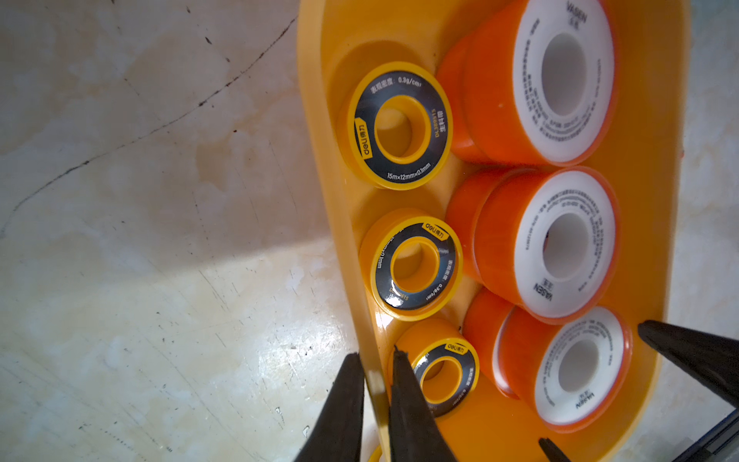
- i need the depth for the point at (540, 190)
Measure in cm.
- 11.3 centimetres
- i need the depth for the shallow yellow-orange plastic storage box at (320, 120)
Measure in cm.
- 6.5 centimetres
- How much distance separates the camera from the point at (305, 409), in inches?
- 5.9 inches
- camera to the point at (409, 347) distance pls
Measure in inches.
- 5.9 inches
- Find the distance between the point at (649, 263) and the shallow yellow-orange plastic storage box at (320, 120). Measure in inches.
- 7.3 inches
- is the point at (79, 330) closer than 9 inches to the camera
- Yes
